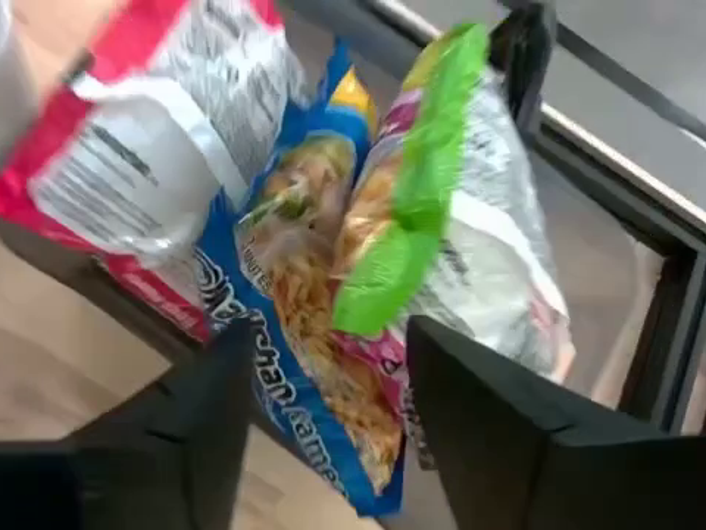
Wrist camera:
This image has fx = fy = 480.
### Which way, and how far, should the hand shift sideways to be centered on the snack bag at (441, 248)?
Around 0.025m to the right.

### How far forward of the tool tip is the snack bag at (441, 248), along the tool axis?
Approximately 0.013m.

### Looking at the wrist camera feed, what's the up/down separation between the snack bag at (441, 248) and the gripper's pointing line?
0.018m up in the tool frame.

